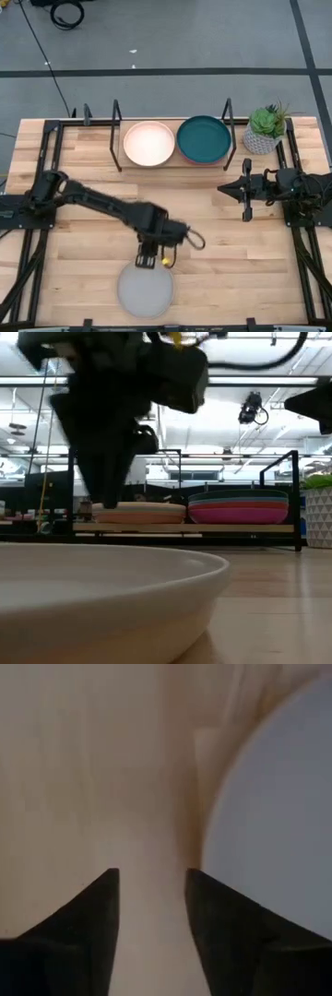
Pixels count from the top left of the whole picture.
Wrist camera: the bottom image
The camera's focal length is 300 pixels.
Getting the TCP in line with the plate at pixel (321, 802) takes 105 millimeters right and 11 millimeters up.
